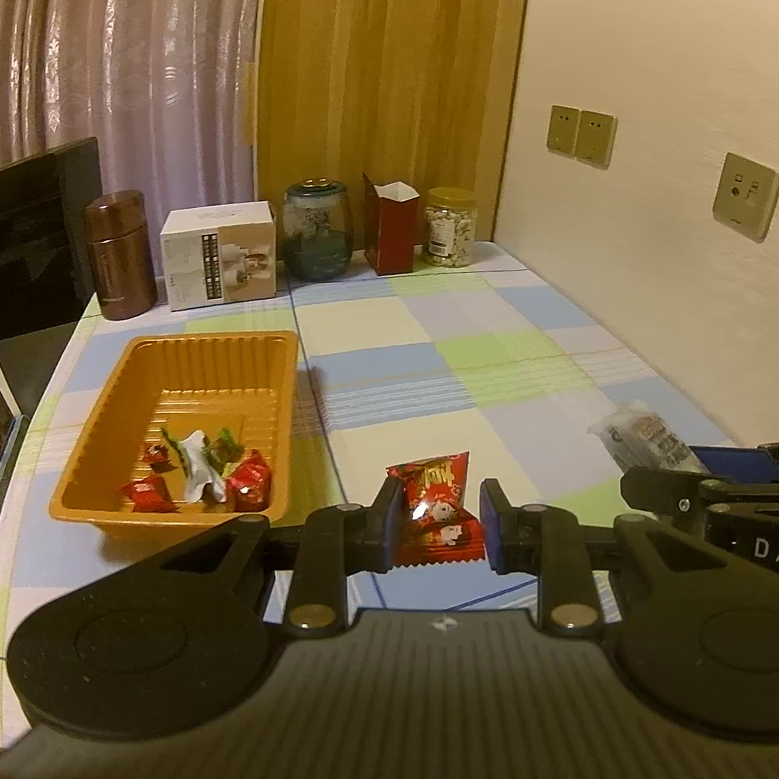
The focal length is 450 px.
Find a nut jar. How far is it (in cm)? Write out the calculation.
Pixel: (450, 207)
Endpoints: (427, 225), (475, 228)
Span in pixels = sqrt((475 - 427)^2 + (228 - 225)^2) = 48 px
Physical span: about 9.1 cm
Depth = focal length * physical span / span in pixels = 450 * 9.1 / 48 = 85.3 cm
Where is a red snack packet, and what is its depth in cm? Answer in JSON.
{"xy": [147, 493], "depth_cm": 32.1}
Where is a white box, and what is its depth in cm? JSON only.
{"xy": [217, 250], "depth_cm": 60.5}
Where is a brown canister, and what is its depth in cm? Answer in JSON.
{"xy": [117, 236], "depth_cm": 52.9}
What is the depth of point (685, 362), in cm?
56.5
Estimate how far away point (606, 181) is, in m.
0.635
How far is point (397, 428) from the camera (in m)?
0.475
